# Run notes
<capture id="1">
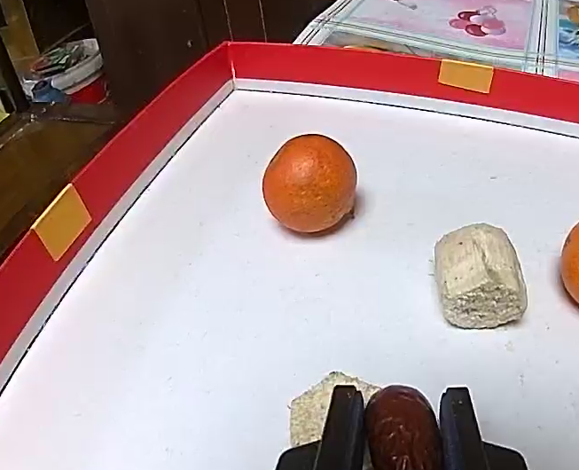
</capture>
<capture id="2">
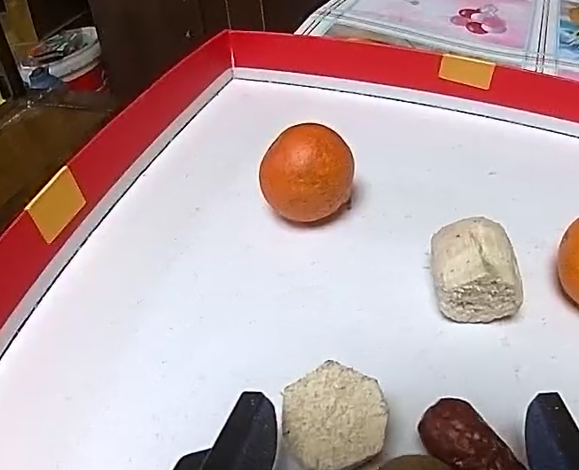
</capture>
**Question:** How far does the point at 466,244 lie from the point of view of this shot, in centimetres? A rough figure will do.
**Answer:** Depth: 14 cm.

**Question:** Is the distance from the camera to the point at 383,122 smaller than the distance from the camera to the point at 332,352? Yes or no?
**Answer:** No.

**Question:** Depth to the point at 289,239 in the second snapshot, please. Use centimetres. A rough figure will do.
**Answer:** Estimated at 19 cm.

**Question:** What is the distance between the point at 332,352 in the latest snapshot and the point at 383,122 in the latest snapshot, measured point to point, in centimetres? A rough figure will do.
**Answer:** Around 12 cm, point to point.

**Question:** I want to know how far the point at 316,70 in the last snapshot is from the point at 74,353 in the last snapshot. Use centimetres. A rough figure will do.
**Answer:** Around 17 cm, point to point.

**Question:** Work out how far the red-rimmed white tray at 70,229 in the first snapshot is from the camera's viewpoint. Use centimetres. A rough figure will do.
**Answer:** Roughly 19 cm from the viewpoint.

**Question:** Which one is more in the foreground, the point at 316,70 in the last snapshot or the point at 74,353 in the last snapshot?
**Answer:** That's the point at 74,353 in the last snapshot.

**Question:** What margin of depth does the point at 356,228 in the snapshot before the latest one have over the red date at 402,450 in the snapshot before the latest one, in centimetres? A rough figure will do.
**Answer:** My estimate is 9 cm.

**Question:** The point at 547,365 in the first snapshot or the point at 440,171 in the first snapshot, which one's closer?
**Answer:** The point at 547,365 in the first snapshot, I think.

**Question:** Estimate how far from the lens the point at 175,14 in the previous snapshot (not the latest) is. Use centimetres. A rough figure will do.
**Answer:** The point at 175,14 in the previous snapshot (not the latest) sits about 137 cm away.

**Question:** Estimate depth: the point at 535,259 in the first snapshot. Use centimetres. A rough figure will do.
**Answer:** I'd estimate 17 cm.

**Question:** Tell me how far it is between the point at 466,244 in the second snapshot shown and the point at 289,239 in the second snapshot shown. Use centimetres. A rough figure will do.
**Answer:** Straight line: 6 cm.

